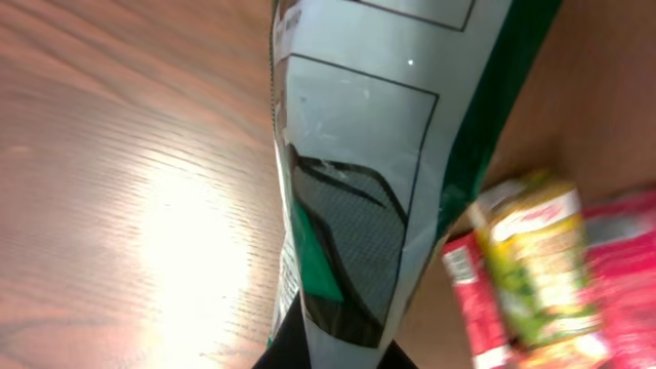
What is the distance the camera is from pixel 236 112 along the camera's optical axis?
0.729 ft

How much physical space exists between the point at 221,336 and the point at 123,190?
0.146 m

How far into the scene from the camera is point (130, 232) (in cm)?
24.4

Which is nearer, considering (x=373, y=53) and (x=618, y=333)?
(x=373, y=53)

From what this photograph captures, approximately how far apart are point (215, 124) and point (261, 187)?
0.054m

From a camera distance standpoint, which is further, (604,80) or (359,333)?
(604,80)

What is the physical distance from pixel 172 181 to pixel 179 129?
0.126 ft

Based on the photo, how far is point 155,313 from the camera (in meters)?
0.270

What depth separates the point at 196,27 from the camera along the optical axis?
203mm

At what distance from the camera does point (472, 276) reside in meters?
0.253

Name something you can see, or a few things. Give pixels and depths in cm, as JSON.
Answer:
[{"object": "hanging pouch", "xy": [359, 154], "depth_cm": 6.8}]

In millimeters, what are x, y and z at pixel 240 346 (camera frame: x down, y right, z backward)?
(143, -73, -288)

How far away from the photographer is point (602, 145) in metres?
0.251

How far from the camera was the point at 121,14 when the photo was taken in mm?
198

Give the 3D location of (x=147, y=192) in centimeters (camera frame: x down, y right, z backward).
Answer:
(0.7, -12.6, -23.5)

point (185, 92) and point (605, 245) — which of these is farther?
point (605, 245)

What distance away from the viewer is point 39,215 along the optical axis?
235 millimetres

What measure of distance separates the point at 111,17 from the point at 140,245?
0.509 ft
